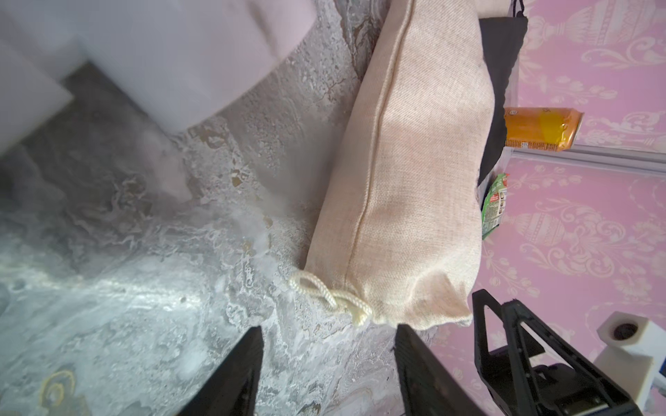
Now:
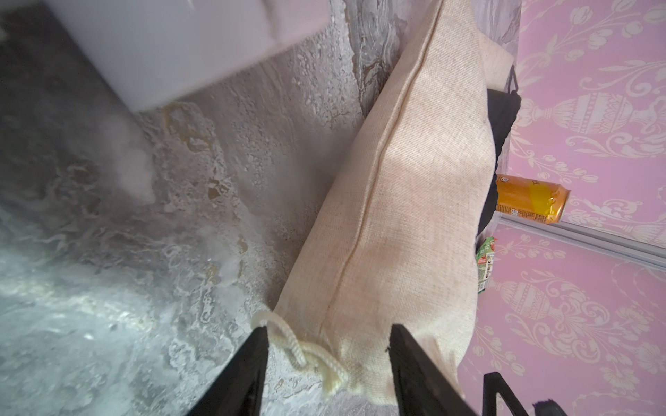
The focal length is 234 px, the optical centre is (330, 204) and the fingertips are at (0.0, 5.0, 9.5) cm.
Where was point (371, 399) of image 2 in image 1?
[393, 325]
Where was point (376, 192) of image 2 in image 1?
[378, 156]
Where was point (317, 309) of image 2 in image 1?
[340, 264]
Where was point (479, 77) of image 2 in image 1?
[471, 19]
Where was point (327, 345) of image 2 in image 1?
[353, 290]
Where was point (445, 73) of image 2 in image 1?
[435, 23]
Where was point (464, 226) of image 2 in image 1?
[464, 173]
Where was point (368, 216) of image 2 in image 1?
[374, 179]
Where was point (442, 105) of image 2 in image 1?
[434, 57]
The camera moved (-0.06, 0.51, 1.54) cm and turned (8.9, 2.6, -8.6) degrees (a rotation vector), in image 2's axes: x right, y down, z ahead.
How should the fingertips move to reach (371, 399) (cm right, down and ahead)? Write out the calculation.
Same point in image 1: (393, 325)
Lens distortion: small, but non-square pixels can throw off triangulation
Depth ≈ 10.6 cm
Right of the camera ≈ 1.9 cm
Down from the camera ≈ 8.3 cm
Offset = (right, down, depth) − fingertips = (1.9, 8.3, 10.6) − (0.0, 5.0, 9.5) = (1.9, 3.3, 1.1) cm
Between the fingers? no
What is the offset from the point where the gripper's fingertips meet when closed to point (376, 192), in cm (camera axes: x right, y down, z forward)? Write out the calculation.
Same point in image 1: (378, 156)
Lens distortion: small
With the camera's turn undone = (378, 156) rotated by (-8.9, -2.6, 8.6) degrees = (370, 200)
Parallax in y = 200 − 192 = 8 px, too small to triangulate
Depth ≈ 12.7 cm
Right of the camera = (x − centre x) × depth / focal length = (376 − 330) × 12.7 / 234 = 2.5 cm
Down from the camera = (y − centre y) × depth / focal length = (192 − 204) × 12.7 / 234 = -0.7 cm
Offset = (right, down, depth) − fingertips = (2.5, -0.7, 12.7) − (0.0, 5.0, 9.5) = (2.5, -5.7, 3.2) cm
Between the fingers? no
